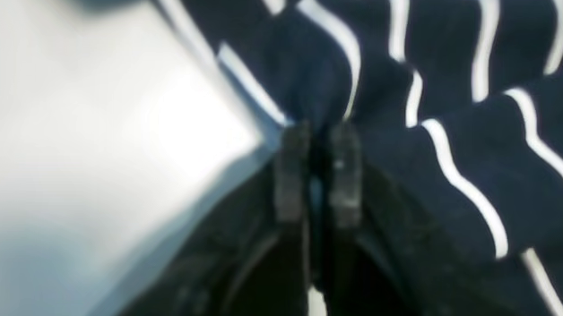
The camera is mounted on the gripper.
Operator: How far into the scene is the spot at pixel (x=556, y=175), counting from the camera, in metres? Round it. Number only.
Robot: 0.15
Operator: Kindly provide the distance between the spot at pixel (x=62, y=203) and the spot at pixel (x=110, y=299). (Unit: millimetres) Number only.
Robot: 29
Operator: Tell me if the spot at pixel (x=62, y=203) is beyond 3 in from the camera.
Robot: yes
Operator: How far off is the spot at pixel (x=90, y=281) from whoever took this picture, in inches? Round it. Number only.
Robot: 5
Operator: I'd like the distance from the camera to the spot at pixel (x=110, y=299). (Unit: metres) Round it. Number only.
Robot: 0.13
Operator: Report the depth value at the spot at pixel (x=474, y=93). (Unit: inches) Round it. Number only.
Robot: 6
